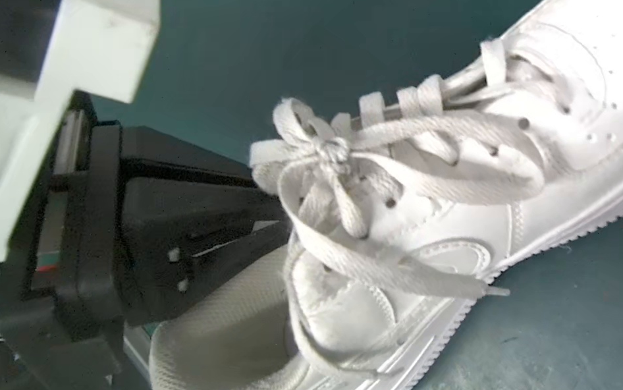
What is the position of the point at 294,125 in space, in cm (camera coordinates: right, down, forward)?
(-0.5, -2.7, 18.9)

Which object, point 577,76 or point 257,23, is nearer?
point 577,76

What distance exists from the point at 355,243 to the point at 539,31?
10.5 centimetres

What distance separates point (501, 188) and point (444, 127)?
30 millimetres

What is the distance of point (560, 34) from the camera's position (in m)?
0.151

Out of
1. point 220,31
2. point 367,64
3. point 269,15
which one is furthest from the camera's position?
point 220,31

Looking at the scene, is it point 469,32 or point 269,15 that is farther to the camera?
point 269,15

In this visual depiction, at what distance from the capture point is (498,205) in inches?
5.92

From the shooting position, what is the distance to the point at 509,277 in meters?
0.214

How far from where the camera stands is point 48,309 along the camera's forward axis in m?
0.172

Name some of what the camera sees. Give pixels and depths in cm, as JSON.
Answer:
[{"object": "shoe", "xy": [549, 152], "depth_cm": 14.6}]

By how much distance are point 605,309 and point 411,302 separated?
0.309 feet

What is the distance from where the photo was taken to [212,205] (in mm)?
199

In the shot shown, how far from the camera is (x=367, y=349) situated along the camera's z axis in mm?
180

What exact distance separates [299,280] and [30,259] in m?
0.086

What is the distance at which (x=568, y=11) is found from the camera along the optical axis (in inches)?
6.01

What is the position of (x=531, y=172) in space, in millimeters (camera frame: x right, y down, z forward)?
(79, -7, 147)

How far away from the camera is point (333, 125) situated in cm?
18.6
